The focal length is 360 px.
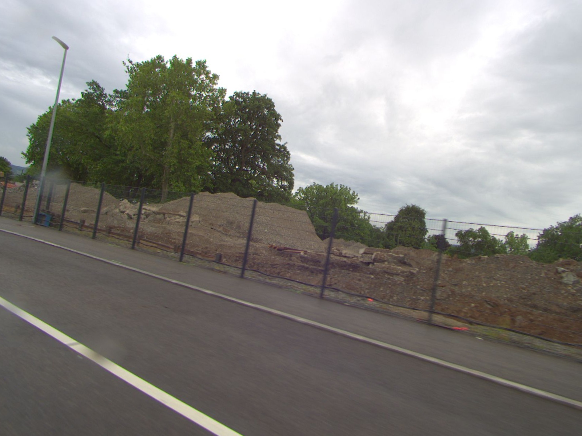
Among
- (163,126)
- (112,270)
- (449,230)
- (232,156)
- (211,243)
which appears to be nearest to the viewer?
(449,230)

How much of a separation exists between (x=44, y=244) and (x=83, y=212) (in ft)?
92.2

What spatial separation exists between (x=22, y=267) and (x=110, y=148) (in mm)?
56599

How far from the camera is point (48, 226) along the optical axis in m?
16.4

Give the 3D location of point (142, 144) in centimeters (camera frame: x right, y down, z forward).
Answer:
(-1827, -867, 4569)

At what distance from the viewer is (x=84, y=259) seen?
31.2 feet

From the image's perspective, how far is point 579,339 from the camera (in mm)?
10659

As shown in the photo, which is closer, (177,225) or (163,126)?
(177,225)

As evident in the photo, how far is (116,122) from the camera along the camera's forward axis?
44.4 metres

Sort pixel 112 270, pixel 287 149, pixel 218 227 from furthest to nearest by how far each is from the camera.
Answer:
pixel 287 149 > pixel 218 227 > pixel 112 270

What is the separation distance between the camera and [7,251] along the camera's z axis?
893 cm

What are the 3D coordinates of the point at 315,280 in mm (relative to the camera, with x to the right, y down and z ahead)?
(1132, 2707, 16060)

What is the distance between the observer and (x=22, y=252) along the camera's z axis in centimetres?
920

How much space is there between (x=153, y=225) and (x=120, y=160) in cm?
2656

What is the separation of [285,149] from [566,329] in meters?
45.8

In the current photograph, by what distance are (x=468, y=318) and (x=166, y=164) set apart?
44587 millimetres

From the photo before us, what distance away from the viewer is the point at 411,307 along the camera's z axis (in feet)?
45.1

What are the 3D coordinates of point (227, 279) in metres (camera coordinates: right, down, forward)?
(-1.62, 1.52, 9.22)

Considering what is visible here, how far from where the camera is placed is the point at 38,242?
452 inches

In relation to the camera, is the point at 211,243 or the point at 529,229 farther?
the point at 211,243

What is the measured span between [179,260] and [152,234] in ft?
49.7

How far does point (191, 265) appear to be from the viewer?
36.0 feet
